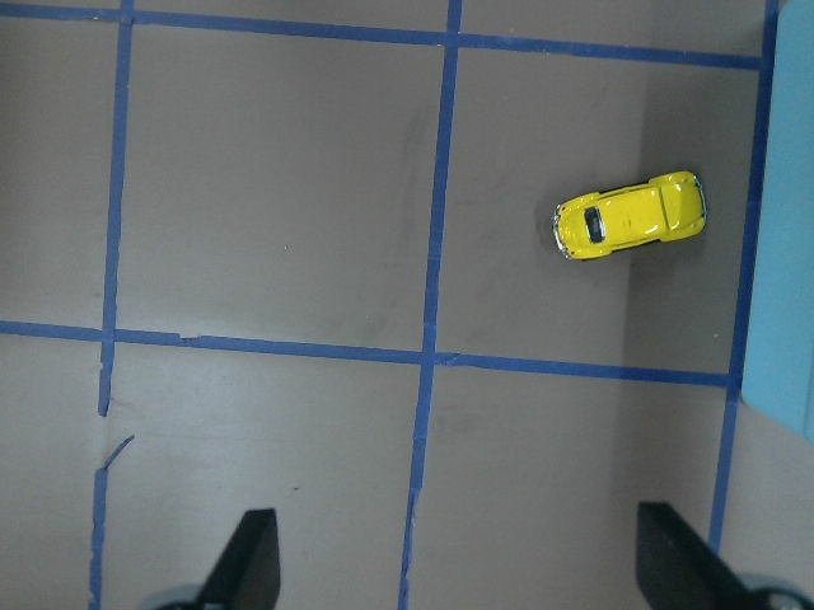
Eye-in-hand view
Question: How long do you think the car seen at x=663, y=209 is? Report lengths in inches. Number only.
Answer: 4

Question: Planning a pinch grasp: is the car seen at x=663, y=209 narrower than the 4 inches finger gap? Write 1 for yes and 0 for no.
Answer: 1

